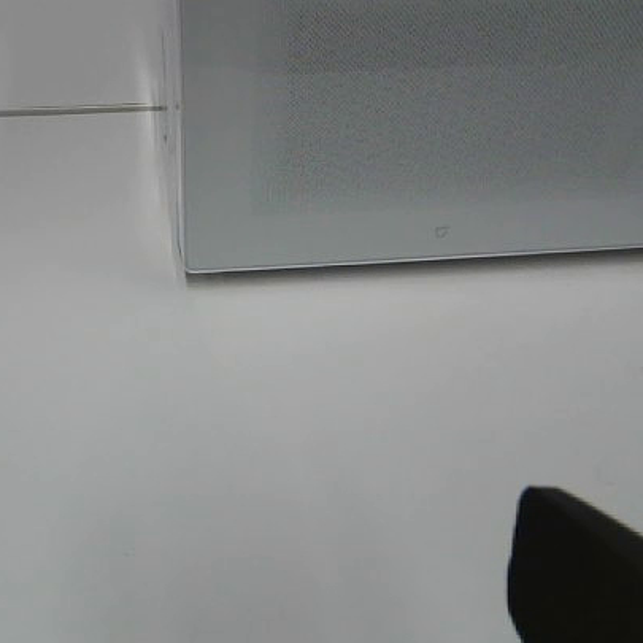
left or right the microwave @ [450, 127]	right
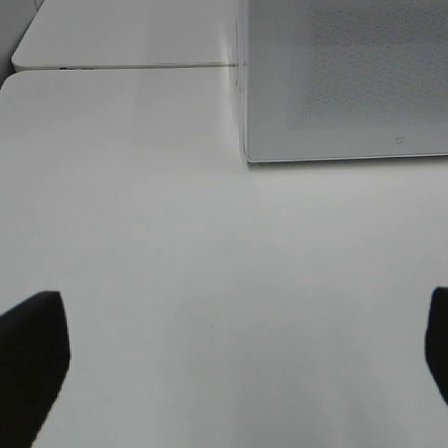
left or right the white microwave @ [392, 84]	right
